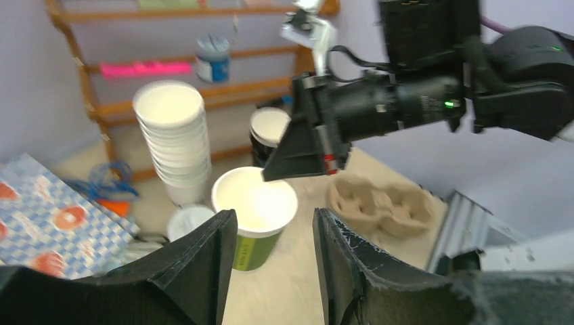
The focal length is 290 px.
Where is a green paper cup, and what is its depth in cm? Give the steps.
Location: (262, 201)
Opposite edges: (243, 167), (271, 251)
Span in the image = √((271 - 243)² + (251 - 167)²) = 89 px
Actual span ≈ 9.8 cm
Depth = focal length × actual span / span in the image = 290 × 9.8 / 89 = 31.9 cm
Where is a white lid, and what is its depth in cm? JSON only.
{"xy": [168, 101], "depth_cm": 39.5}
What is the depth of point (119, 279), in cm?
6.1
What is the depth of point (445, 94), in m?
0.238
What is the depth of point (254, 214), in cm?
33.1
